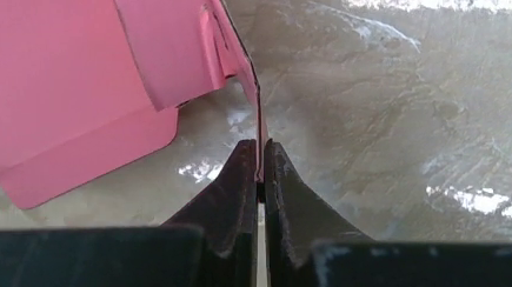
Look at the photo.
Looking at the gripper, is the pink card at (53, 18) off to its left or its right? left
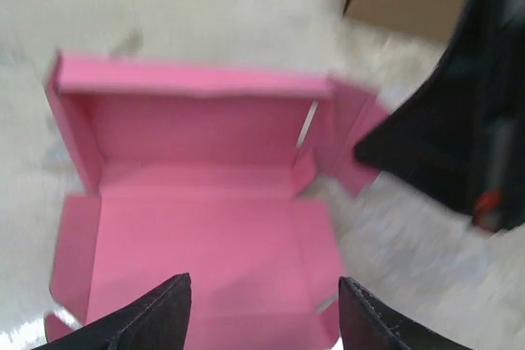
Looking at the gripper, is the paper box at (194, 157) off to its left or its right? left
